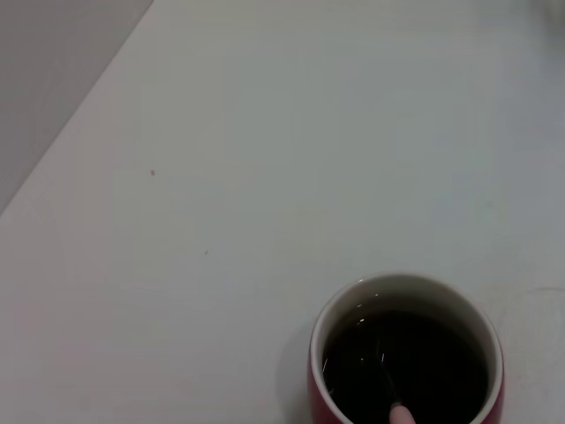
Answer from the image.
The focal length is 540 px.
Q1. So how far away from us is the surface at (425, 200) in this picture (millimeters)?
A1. about 380 millimeters

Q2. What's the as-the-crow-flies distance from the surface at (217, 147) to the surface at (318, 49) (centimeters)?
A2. about 14.1 centimeters

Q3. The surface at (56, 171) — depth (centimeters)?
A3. about 46.0 centimeters

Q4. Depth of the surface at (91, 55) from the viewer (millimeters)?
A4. about 507 millimeters

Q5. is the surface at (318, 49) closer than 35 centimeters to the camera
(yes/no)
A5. no

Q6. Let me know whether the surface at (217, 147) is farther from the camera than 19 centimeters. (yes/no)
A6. yes

